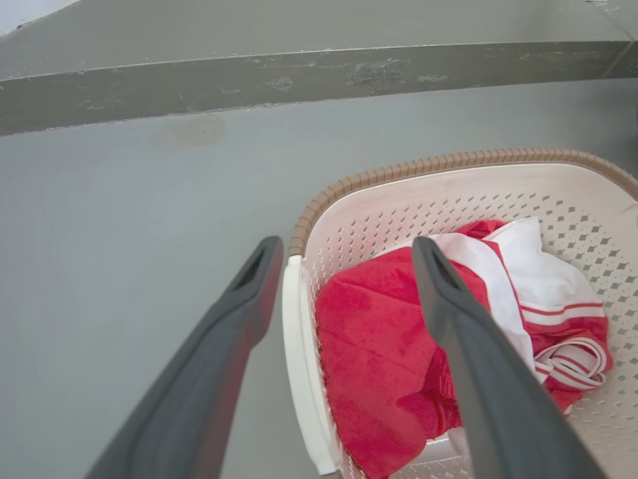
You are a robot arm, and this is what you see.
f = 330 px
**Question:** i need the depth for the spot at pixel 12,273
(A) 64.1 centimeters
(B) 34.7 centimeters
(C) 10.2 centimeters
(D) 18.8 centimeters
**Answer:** B

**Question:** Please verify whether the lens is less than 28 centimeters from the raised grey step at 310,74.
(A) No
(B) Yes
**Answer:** A

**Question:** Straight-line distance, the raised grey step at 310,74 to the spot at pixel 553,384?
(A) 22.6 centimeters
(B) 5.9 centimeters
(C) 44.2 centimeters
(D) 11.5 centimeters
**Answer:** C

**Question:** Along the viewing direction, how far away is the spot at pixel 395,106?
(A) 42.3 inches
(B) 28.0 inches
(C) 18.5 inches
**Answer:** C

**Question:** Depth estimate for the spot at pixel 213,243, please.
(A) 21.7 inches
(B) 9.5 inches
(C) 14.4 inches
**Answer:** C

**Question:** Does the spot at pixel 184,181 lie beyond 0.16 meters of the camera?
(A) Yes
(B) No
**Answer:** A

